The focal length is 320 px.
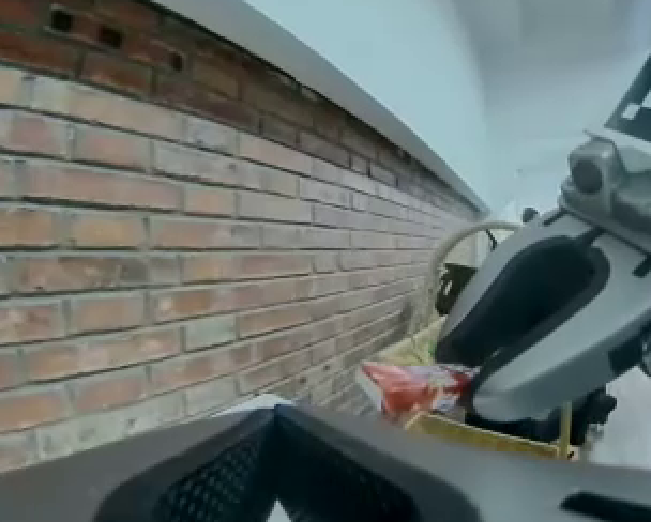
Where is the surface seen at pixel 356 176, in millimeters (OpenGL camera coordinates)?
(98, 257, -973)

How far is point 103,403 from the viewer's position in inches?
14.96

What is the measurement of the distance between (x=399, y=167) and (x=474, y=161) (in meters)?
1.123

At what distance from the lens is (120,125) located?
385mm

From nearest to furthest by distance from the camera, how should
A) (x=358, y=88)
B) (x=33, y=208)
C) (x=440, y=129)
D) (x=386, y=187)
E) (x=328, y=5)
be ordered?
(x=33, y=208), (x=328, y=5), (x=358, y=88), (x=386, y=187), (x=440, y=129)

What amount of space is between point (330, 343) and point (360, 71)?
2.284ft

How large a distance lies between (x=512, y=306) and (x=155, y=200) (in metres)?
0.467

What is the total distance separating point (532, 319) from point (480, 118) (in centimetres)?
289.7

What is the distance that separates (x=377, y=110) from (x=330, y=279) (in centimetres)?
47.2

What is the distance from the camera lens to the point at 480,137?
2.401 metres

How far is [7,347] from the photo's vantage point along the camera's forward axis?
10.76 inches

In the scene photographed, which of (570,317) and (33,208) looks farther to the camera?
(33,208)

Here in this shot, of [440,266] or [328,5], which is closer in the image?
[440,266]

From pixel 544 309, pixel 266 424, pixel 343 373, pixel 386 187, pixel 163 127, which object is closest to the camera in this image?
pixel 266 424

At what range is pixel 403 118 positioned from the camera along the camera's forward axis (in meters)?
0.919

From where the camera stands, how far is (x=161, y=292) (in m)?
0.459

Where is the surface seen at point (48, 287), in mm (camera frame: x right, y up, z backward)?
(-345, -37, -317)

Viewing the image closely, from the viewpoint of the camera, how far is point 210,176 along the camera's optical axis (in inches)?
20.82

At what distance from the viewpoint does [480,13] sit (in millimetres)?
2316

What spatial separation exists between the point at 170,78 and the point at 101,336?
42.2 centimetres

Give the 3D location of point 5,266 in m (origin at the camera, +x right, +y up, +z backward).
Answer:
(-0.374, -0.010, -0.272)

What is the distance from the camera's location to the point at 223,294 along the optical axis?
0.566 metres

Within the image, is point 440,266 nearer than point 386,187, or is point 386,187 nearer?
point 440,266
